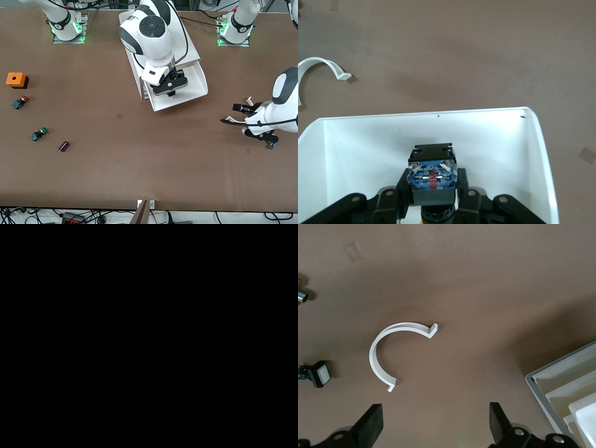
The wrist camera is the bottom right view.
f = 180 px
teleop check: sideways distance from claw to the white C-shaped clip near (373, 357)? Looks like 15 centimeters left.
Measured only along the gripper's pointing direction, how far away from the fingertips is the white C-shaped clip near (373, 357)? Approximately 22 centimeters.
